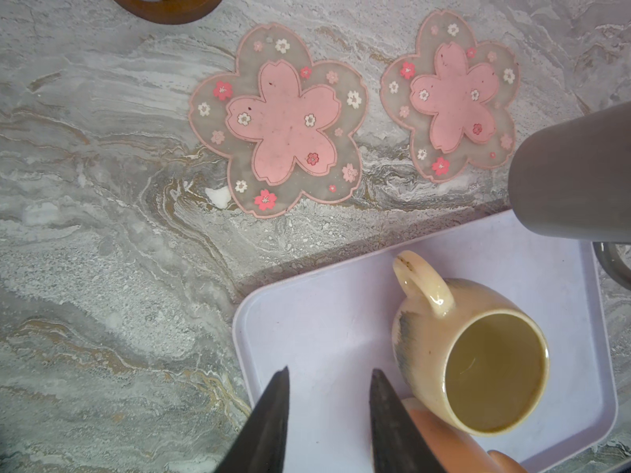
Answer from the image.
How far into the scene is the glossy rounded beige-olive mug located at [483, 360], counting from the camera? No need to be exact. The estimated depth of the glossy rounded beige-olive mug located at [483, 360] from the camera is 220mm.
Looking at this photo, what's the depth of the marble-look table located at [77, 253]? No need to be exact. In camera coordinates, the marble-look table located at [77, 253] has a depth of 220mm.
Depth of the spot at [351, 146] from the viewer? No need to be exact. The image puts the spot at [351, 146] at a depth of 245mm.
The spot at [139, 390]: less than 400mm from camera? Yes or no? Yes.
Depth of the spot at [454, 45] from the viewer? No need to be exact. The distance between the lens and the spot at [454, 45] is 252mm.
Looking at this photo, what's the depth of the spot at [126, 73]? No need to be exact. Relative to the camera, the spot at [126, 73] sits at a depth of 217mm.
